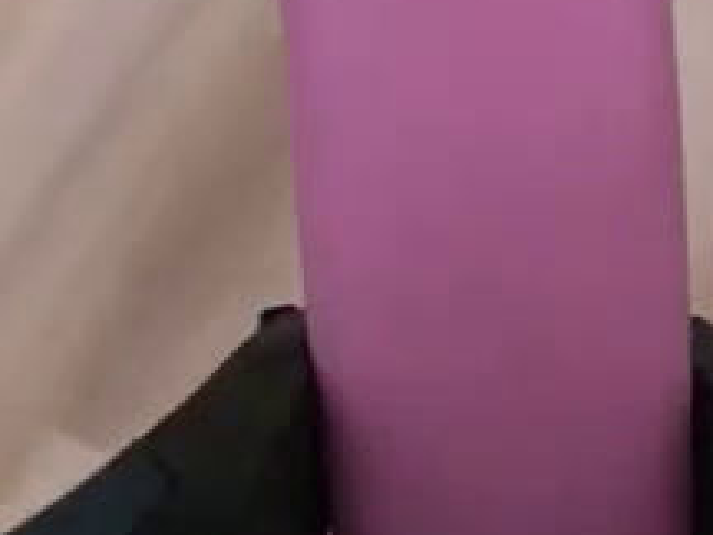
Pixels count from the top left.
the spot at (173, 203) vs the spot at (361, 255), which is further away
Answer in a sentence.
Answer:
Of the spot at (173, 203) and the spot at (361, 255), the more distant from the viewpoint is the spot at (173, 203).
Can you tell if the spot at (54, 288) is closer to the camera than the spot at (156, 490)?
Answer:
No
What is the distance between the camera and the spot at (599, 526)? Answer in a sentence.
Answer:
The spot at (599, 526) lies at roughly 0.09 m from the camera.
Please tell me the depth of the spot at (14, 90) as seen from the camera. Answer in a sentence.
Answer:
The depth at the spot at (14, 90) is 0.28 m.
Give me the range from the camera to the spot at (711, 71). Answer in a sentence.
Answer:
From the look of it, the spot at (711, 71) is 0.29 m from the camera.
